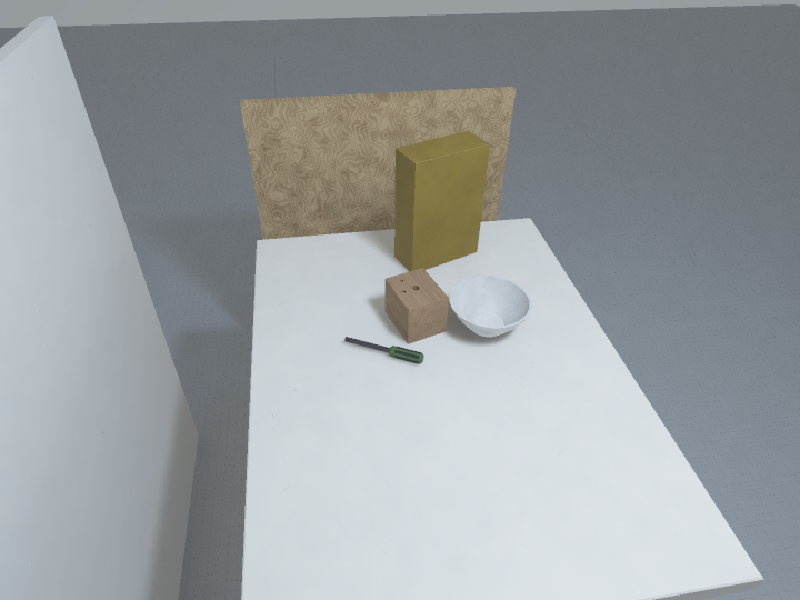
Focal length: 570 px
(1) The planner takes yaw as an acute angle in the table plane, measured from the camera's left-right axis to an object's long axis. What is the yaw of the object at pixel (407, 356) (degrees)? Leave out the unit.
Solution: 19
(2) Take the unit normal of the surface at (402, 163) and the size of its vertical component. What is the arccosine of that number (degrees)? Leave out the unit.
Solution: 90
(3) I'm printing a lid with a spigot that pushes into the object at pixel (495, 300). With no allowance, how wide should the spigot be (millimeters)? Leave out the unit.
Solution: 125
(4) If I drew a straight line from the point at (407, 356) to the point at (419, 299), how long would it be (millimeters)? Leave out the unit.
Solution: 91
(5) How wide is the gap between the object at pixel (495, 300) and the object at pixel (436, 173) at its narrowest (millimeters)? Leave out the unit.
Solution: 116
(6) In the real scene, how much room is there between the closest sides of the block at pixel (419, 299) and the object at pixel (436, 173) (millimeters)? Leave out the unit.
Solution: 76
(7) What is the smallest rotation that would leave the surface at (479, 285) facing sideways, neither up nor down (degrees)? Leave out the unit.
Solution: 29
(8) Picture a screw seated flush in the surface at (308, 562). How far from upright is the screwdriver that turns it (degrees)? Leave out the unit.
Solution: 0
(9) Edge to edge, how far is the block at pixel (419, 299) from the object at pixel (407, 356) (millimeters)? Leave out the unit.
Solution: 23
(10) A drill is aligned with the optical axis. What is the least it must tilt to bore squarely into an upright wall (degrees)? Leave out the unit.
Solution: 40
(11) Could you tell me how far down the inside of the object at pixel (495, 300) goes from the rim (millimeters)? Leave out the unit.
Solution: 51
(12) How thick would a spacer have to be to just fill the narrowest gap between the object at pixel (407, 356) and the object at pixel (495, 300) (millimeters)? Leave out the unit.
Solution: 81
